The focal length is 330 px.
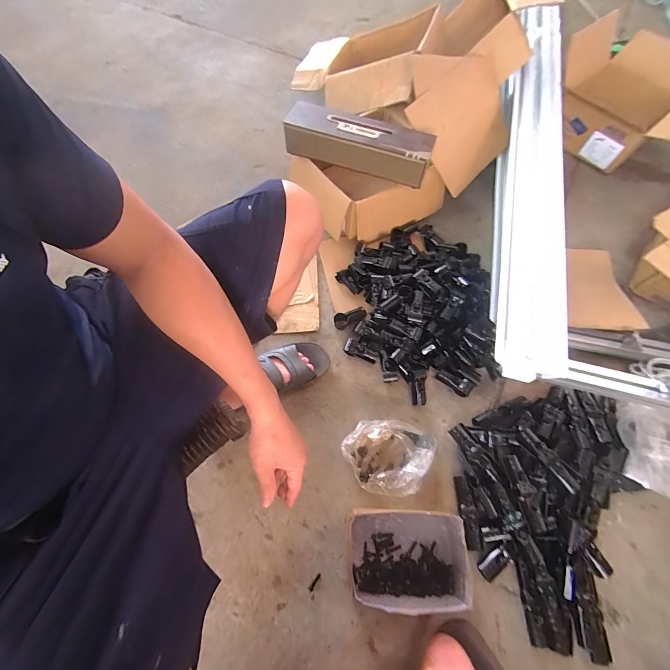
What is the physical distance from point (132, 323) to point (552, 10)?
169.8cm

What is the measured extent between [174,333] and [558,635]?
79.4 cm

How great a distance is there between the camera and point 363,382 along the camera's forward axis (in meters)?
0.779

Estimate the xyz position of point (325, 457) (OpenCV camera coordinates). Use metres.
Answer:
(-0.020, 0.259, 0.706)

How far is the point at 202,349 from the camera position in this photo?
0.418 metres

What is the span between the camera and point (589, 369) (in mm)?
660

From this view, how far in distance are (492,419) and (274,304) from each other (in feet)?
1.781

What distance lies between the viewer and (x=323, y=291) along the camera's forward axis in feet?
2.933

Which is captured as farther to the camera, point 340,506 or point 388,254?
point 388,254

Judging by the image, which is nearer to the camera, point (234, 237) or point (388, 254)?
point (234, 237)

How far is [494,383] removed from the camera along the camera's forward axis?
0.789 meters

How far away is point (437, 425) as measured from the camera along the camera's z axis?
2.444 feet

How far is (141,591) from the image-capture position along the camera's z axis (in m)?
0.355

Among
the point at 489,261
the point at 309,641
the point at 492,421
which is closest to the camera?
the point at 309,641

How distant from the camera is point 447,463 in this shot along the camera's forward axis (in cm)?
71.0

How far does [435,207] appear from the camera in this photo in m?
0.970

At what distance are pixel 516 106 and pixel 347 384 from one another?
1.253m

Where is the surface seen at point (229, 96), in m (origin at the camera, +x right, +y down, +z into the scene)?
(-0.447, -1.008, 1.409)

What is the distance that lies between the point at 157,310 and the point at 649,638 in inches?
39.19

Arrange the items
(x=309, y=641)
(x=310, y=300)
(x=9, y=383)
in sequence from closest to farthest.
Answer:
1. (x=9, y=383)
2. (x=309, y=641)
3. (x=310, y=300)

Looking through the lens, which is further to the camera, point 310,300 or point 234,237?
point 310,300

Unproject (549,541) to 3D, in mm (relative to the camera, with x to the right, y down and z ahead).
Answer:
(393, 377, 611)

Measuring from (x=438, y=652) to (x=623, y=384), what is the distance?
57.9 cm
